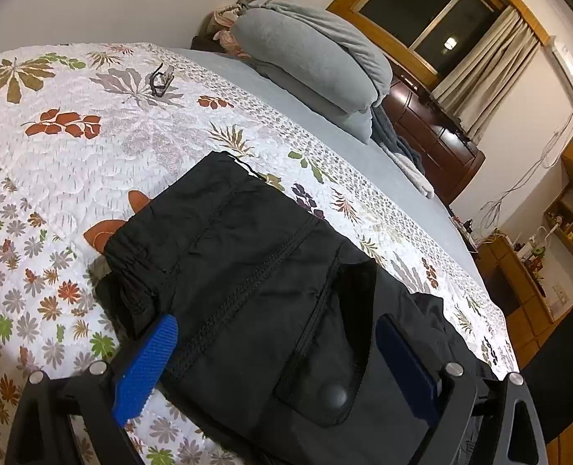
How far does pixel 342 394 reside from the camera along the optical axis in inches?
4.69

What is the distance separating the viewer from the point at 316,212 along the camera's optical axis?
358mm

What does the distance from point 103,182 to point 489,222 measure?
109.02 inches

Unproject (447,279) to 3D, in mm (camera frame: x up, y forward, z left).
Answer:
(-118, 573, -436)

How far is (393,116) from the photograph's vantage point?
1.631 metres

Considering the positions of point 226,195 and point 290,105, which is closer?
point 226,195

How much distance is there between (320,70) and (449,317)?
97.4 centimetres

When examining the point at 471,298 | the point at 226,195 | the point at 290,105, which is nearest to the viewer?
the point at 226,195

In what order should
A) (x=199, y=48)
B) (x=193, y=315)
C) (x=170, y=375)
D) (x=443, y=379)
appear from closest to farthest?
(x=443, y=379) < (x=170, y=375) < (x=193, y=315) < (x=199, y=48)

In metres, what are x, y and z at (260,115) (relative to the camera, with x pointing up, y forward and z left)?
(0.267, 0.527, 0.058)

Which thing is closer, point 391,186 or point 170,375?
point 170,375

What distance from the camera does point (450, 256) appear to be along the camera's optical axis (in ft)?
2.477

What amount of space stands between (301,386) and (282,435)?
2.9 centimetres

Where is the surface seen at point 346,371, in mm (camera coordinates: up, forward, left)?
(-82, 131, -37)

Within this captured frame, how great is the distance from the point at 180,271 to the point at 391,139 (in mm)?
1471

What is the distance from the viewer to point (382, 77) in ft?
3.035

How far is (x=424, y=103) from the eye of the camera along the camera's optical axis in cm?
155.5

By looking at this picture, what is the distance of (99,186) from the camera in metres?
0.146

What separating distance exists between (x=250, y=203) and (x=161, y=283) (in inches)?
3.58

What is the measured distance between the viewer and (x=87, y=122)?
173 millimetres

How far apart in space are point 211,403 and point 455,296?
0.641m

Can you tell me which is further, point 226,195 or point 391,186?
point 391,186

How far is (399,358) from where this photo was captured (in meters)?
0.082
